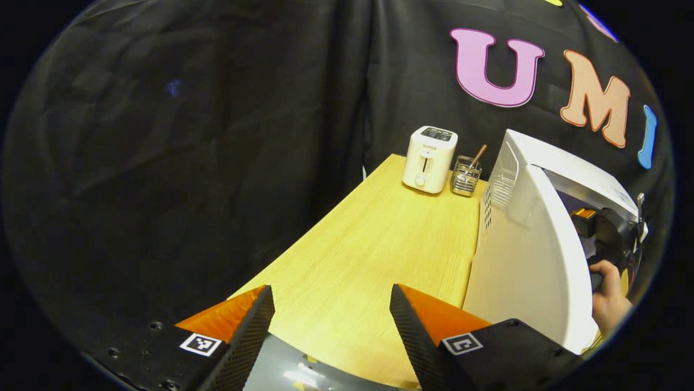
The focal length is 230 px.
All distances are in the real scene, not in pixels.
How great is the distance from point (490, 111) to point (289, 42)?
0.671m

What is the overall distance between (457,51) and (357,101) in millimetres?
449

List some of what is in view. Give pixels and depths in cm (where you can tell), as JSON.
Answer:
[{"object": "door", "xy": [528, 257]}, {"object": "bench", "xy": [376, 243], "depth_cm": 44.5}]

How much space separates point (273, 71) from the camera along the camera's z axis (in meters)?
0.413

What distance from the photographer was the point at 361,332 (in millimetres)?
277

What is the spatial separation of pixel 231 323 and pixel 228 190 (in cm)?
40.4

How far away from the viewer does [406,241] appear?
45.5 centimetres

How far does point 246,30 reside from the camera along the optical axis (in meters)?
0.309

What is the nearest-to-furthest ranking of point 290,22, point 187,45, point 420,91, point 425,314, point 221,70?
point 425,314 → point 187,45 → point 221,70 → point 290,22 → point 420,91

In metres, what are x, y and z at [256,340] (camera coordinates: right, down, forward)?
(-0.044, 0.083, 0.086)

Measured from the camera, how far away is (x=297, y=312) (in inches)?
11.74

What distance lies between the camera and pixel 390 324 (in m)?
0.289

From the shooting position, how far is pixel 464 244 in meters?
0.451

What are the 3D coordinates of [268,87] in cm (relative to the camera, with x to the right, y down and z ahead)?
(-16.8, -26.5, 42.0)

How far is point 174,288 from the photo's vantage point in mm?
349

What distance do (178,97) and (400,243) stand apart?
0.521m

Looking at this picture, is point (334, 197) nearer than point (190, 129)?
No

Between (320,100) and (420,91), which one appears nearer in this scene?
(320,100)
